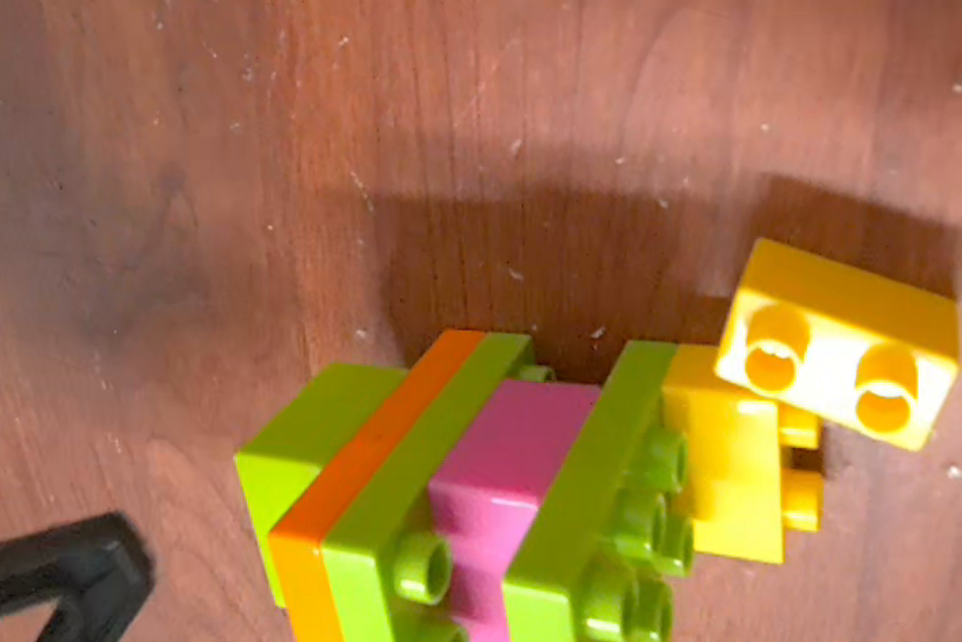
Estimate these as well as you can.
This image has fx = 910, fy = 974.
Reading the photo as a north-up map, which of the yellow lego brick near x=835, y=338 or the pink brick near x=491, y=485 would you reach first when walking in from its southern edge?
the pink brick
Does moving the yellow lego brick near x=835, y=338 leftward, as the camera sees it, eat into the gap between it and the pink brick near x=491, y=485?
yes
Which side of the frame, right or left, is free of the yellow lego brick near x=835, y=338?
left
